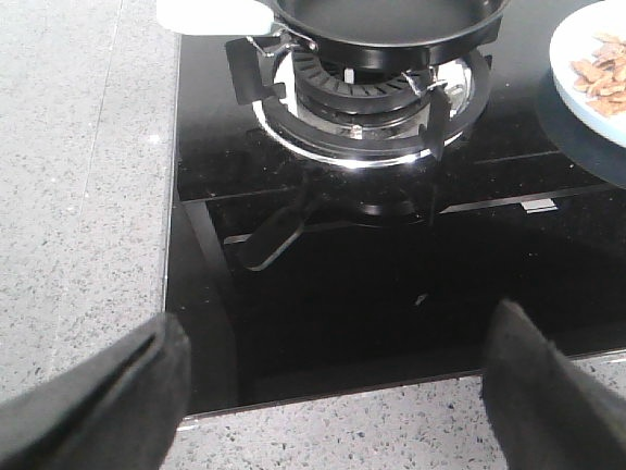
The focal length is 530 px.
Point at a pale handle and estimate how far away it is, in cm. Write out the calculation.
Position in the image: (187, 16)
Edge pixels: (157, 17), (273, 17)
Size in pixels = 273 - 157 = 116 px
True size ≈ 7.1 cm
Depth = focal length · true size / size in pixels = 530 · 7.1 / 116 = 32.4 cm
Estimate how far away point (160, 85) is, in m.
0.440
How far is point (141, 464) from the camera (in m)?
0.091
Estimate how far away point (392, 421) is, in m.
0.267
